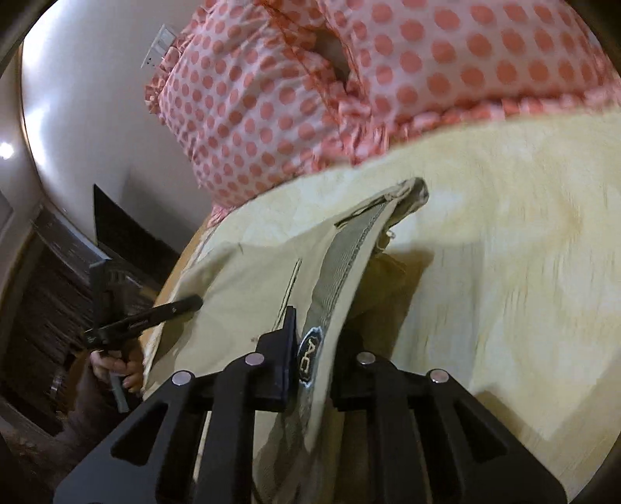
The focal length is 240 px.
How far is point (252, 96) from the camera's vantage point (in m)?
0.324

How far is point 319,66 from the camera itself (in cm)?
29.6

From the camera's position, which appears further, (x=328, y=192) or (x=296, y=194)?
(x=296, y=194)

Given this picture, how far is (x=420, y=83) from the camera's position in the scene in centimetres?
19.7

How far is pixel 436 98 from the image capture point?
0.200 metres

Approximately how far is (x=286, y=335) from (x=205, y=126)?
1.531ft

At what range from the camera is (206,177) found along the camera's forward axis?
49.0 centimetres

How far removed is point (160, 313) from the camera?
228 millimetres

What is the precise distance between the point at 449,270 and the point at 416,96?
21.8 centimetres

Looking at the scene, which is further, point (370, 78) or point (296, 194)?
point (296, 194)

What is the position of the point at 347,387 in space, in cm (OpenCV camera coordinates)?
(1.2, 4.4, 6.8)

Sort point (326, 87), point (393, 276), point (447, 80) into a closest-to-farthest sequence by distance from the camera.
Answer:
point (393, 276), point (447, 80), point (326, 87)

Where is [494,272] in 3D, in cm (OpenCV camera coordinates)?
(10.0, 1.1, 10.0)

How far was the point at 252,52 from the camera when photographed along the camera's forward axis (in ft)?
0.899

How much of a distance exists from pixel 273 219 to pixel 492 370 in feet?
1.040

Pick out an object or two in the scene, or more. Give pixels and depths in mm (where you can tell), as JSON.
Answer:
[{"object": "oval badge", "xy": [309, 355], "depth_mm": 83}, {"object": "striped grey waistband", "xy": [346, 264]}, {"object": "pants", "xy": [248, 295]}]

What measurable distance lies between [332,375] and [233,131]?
43.2 cm

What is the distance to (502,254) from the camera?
0.102m
